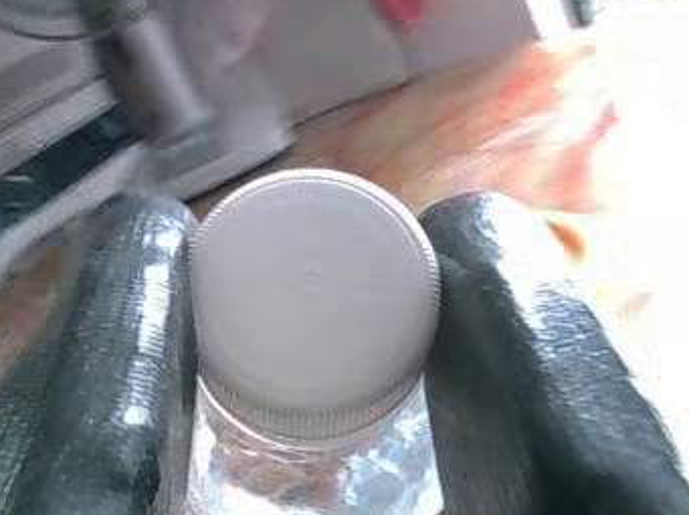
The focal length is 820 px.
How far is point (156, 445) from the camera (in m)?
0.061
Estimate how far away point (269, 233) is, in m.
0.089
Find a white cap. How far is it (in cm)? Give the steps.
Location: (314, 267)
Opposite edges: (315, 170), (315, 437)
Size in pixels = 437 − 170 = 267 px
Actual size ≈ 2.9 cm
Depth = focal length × actual size / size in pixels = 820 × 2.9 / 267 = 8.9 cm
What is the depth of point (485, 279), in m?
0.079
